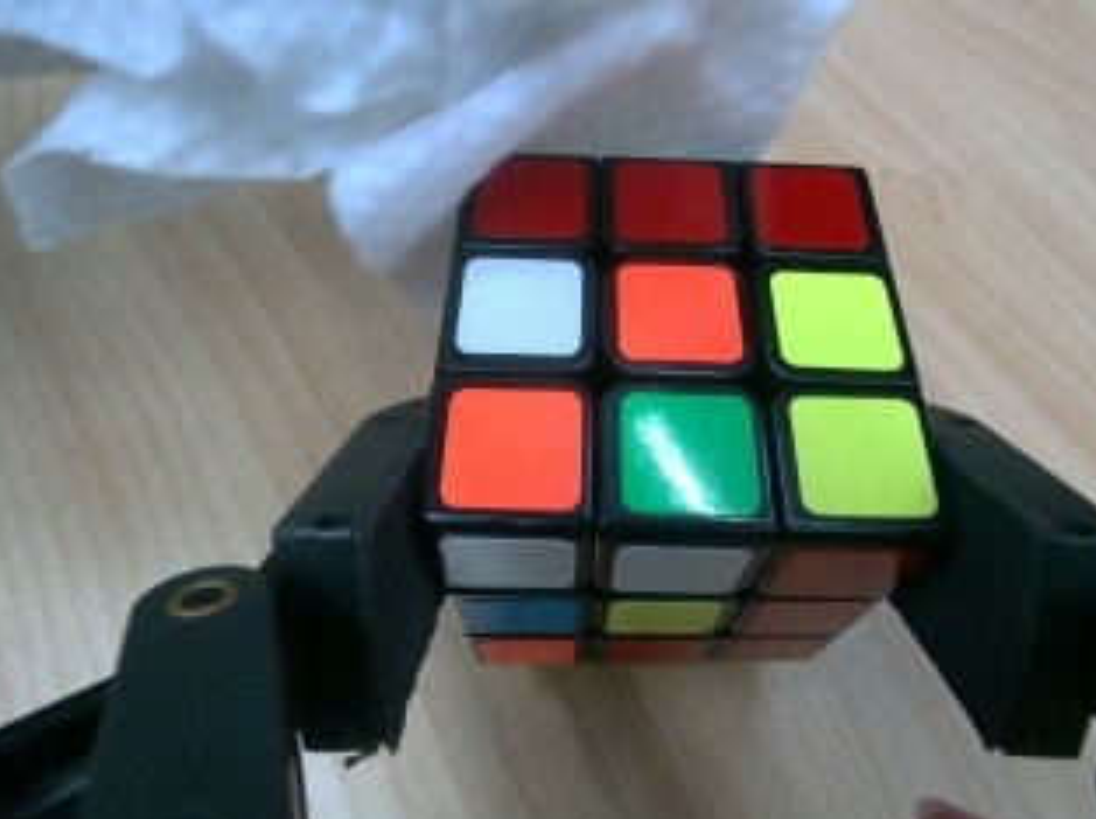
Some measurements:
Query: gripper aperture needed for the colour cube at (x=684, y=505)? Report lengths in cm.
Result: 4.9 centimetres
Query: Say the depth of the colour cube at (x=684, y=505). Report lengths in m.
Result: 0.070 metres
